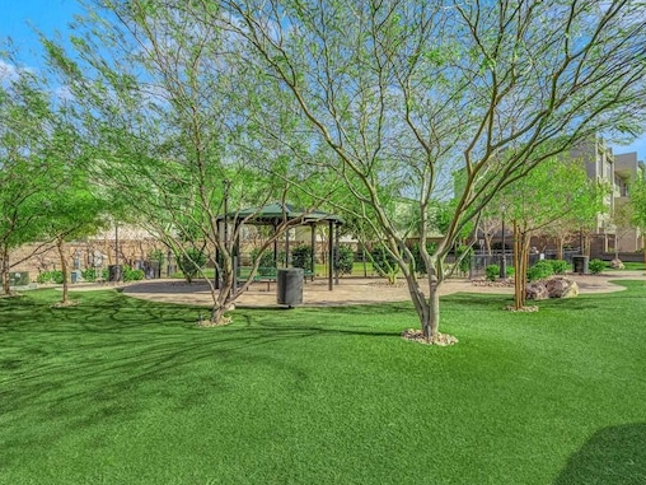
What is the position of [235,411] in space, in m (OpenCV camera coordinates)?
(-0.91, 1.77, 4.34)

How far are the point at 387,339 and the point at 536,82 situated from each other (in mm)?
4587

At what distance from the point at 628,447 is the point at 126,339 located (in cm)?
773

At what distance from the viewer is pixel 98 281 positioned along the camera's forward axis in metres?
20.8

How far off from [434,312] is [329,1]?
4.85 m

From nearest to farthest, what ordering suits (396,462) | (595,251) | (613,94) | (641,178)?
(396,462) < (613,94) < (641,178) < (595,251)

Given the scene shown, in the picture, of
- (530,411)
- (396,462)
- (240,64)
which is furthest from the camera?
(240,64)

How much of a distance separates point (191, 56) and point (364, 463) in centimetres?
728

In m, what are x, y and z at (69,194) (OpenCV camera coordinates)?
(-5.52, -1.05, 9.10)

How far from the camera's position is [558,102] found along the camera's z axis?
5.30 meters

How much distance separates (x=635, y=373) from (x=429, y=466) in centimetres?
410

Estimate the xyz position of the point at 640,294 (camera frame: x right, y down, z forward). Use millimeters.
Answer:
(9215, 1520, 11945)

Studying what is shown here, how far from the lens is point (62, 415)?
4334 mm

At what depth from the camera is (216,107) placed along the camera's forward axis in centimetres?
806

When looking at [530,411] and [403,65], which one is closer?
[530,411]

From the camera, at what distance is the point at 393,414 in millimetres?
4317

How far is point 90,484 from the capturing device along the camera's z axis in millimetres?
3242

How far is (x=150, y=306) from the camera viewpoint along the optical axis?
12.3m

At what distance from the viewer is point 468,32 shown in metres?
5.71

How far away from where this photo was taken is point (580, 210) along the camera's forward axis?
52.3ft

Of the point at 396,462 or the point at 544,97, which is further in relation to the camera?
the point at 544,97

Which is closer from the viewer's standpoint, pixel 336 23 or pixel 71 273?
pixel 336 23

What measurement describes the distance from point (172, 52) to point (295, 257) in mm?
15089
